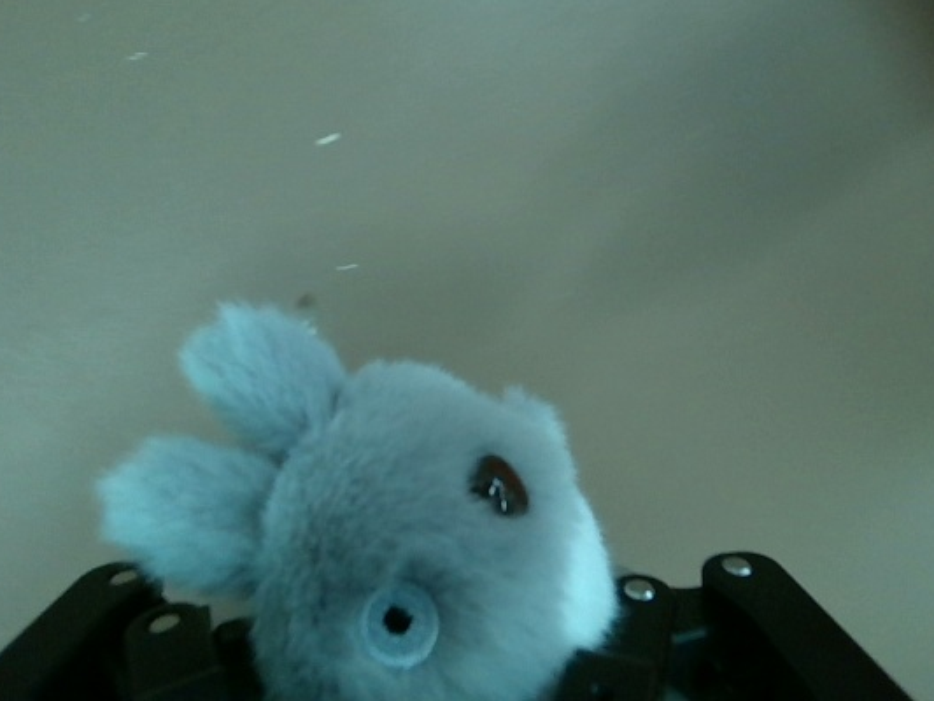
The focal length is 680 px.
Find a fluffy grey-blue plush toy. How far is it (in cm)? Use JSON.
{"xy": [400, 521], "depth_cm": 9.3}
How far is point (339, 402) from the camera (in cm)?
10.9
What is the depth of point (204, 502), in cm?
10.0
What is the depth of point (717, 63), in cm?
30.6
